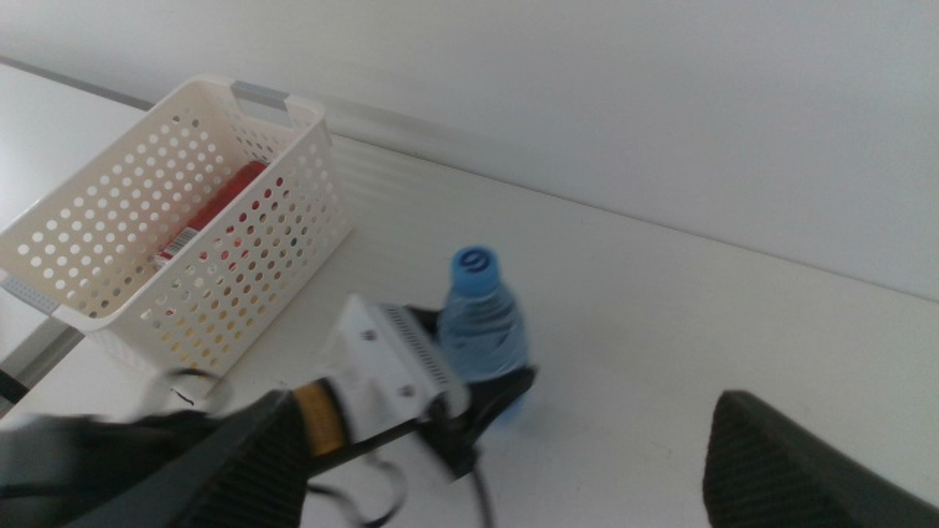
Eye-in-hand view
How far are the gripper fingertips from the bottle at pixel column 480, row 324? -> 32.7cm
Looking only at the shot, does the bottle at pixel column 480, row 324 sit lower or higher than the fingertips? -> higher
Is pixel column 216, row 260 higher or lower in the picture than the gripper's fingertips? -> higher
